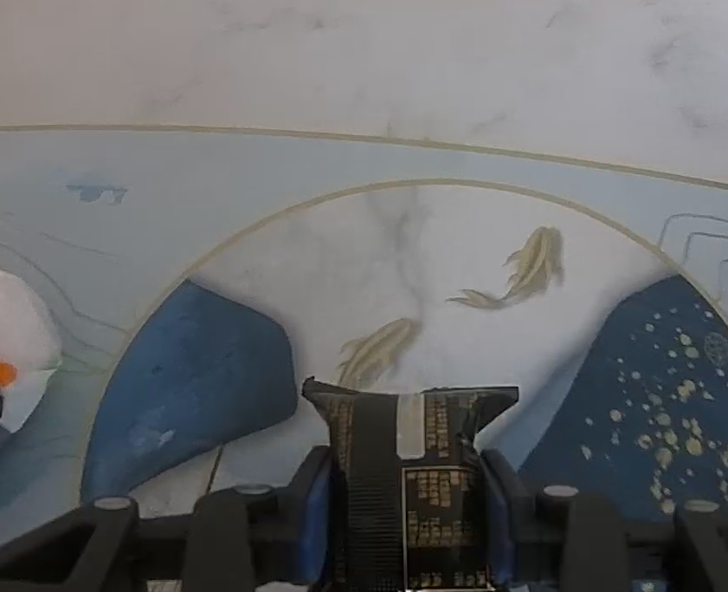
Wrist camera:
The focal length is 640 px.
- depth at point (x=530, y=130): 28 centimetres
- point (x=283, y=309) camera distance: 24 centimetres
- measured distance point (x=205, y=309) to point (x=286, y=445): 6 centimetres
- point (x=147, y=291) ↔ point (x=29, y=256) distance: 7 centimetres
- distance from camera to point (x=29, y=256): 26 centimetres
- depth at point (x=147, y=291): 25 centimetres
